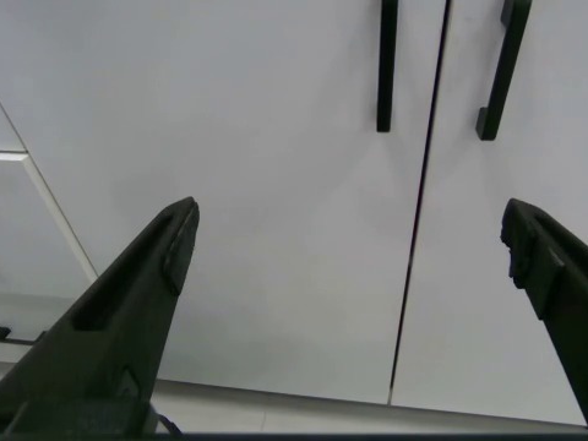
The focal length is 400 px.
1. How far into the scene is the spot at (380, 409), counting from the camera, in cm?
about 64.1 cm
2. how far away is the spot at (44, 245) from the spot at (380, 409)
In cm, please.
about 54.1 cm
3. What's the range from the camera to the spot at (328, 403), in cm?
about 65.8 cm
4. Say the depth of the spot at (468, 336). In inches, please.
about 20.4 in
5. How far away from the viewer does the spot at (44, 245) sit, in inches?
about 20.4 in
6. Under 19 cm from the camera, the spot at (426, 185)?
no
